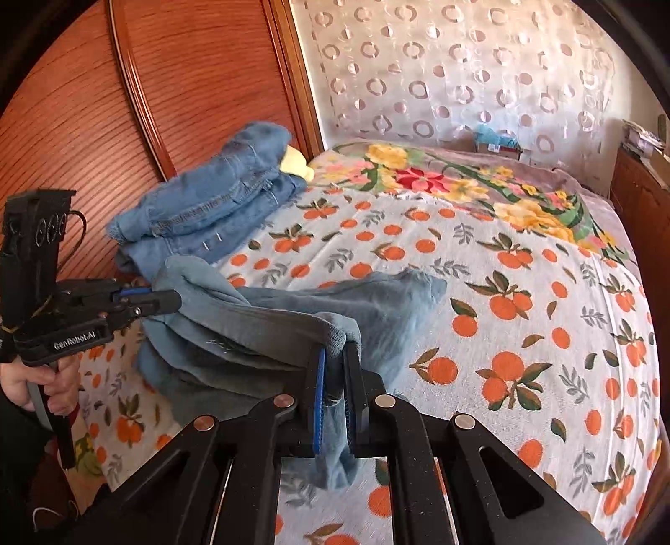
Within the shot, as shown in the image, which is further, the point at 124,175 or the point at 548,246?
the point at 124,175

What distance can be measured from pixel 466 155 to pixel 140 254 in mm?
1287

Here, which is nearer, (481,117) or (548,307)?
(548,307)

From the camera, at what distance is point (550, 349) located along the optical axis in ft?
0.493

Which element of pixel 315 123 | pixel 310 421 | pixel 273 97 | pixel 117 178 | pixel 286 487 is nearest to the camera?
pixel 310 421

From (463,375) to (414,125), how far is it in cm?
198.4

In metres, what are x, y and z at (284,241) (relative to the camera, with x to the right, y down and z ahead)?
(-0.057, -0.051, 0.307)

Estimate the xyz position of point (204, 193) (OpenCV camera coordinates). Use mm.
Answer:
(-143, -101, 257)

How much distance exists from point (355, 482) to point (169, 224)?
0.980 ft

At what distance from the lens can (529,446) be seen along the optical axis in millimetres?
110

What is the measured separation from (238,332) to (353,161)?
107.1 cm

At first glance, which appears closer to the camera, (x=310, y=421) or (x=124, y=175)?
(x=310, y=421)

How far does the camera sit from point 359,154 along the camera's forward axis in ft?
3.592

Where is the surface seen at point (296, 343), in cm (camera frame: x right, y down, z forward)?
(-1.8, 2.9, 12.8)

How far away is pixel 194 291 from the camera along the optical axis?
0.169m

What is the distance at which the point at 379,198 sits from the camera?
0.339 m

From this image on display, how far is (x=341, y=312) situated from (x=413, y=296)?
0.169ft

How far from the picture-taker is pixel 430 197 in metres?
0.818

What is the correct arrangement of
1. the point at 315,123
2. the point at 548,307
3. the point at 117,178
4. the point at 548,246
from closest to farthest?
the point at 548,307 < the point at 548,246 < the point at 117,178 < the point at 315,123

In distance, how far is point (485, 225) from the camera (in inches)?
10.36

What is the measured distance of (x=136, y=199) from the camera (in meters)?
0.631

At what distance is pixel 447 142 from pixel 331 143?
3.213 ft

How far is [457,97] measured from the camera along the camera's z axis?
1312 millimetres
